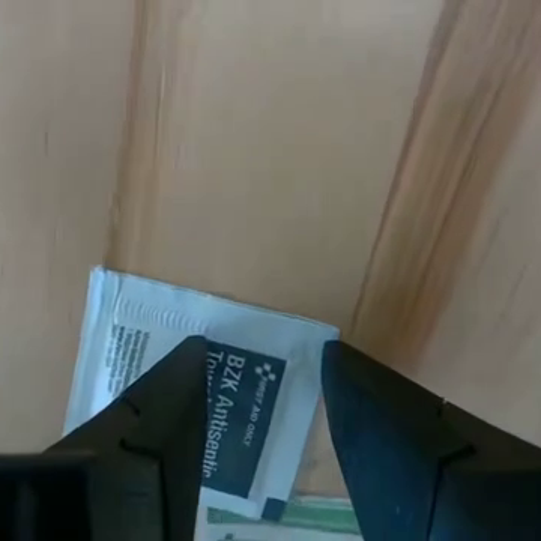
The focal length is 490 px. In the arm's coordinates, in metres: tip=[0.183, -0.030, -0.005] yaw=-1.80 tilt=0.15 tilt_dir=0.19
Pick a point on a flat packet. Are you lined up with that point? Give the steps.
Flat packet: pixel (247, 411)
Spot straight below the gripper: (271, 359)
Offset right in the picture ≈ -0.005 m
Offset up in the picture ≈ -0.013 m
Picture right, in the arm's axes = (cos(yaw), sin(yaw)) = (cos(-1.80), sin(-1.80)) = (-0.227, -0.974)
Picture up, in the arm's axes = (-sin(yaw), cos(yaw)) = (0.974, -0.227)
Move = offset right × picture right + offset up × picture up = -0.005 × (-0.227, -0.974) + (-0.013) × (0.974, -0.227) = (-0.012, 0.008) m
New position = tip + move = (0.183, -0.030) + (-0.012, 0.008) = (0.171, -0.022) m
Length of the move = √((-0.012)² + 0.008²) = 0.014 m
Lined up (within 0.02 m)? 0.014 < 0.02, so yes
